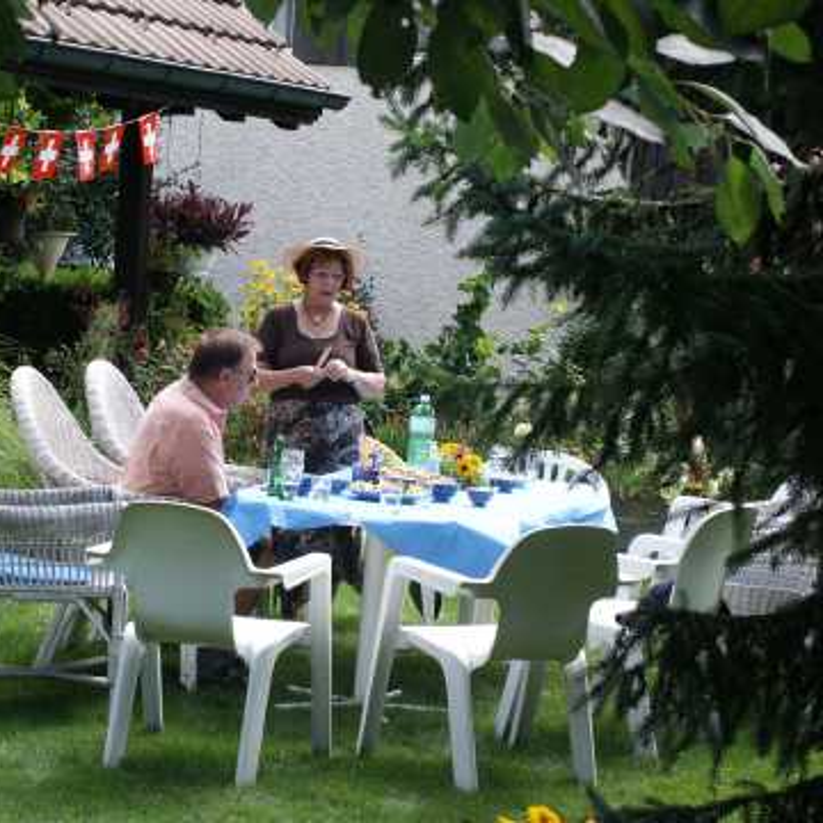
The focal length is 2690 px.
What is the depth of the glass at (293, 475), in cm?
919.4
